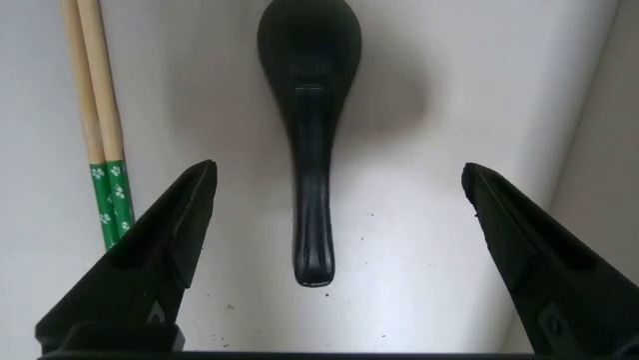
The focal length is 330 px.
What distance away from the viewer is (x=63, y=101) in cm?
16.4

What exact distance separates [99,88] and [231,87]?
0.213ft

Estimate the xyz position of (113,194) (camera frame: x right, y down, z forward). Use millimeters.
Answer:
(-108, 8, 172)

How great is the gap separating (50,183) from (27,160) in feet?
0.05

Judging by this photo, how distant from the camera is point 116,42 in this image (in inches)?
6.28

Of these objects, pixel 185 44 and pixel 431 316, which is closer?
pixel 185 44

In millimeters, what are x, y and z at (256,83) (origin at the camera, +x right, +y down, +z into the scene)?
(-31, -49, 166)

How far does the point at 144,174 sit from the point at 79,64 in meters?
0.06

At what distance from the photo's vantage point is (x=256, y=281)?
0.20 metres

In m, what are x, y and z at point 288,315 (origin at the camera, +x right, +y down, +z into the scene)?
(-0.019, 0.089, 0.213)

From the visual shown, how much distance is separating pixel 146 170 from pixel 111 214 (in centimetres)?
2.9

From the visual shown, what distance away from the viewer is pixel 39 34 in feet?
0.50

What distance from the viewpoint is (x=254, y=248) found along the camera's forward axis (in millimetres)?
194

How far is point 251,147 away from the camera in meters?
0.18

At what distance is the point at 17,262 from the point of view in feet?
0.60

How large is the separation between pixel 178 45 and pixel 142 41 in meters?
0.02

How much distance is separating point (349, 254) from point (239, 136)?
9.6 centimetres

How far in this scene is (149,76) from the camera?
0.17 meters

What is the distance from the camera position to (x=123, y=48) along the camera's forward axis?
161 mm

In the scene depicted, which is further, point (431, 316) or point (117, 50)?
point (431, 316)
